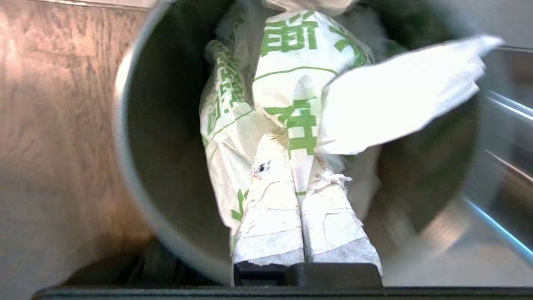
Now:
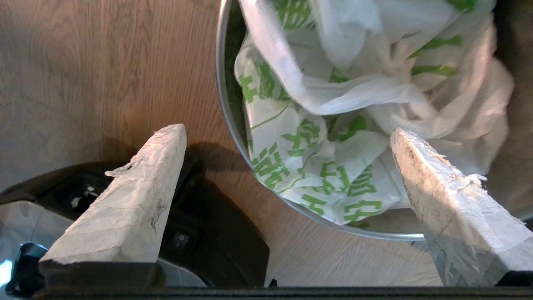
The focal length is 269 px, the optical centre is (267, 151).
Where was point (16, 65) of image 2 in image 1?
out of view
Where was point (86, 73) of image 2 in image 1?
[62, 183]
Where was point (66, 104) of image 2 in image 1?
[51, 216]
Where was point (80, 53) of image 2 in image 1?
[52, 167]
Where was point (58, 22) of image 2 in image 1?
[26, 146]
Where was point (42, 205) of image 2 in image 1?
out of view
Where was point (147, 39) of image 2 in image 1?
[109, 137]
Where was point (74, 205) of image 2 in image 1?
out of view
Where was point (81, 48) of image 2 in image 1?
[52, 162]
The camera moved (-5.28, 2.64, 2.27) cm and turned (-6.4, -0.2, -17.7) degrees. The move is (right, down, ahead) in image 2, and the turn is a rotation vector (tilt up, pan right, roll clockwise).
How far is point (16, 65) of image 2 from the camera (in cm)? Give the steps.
Match in image 1: out of view, so can't triangulate
Depth by eye: about 53.9 cm
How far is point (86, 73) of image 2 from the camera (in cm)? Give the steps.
Match in image 1: (62, 183)
Lens distortion: small
Without the rotation = (62, 183) rotated by (6.4, 0.2, 17.7) degrees = (67, 89)
Disparity in x = 67 - 86 = -19 px
Pixels from centre = 67 - 267 = -200 px
Depth = (focal length * move right - pixels from centre * move ahead) / disparity = (269 * (-5.28) - (-200) * 2.27) / (-19) = (-1420.32 - (-454)) / (-19) = -966.32 / (-19) = 50.9 cm
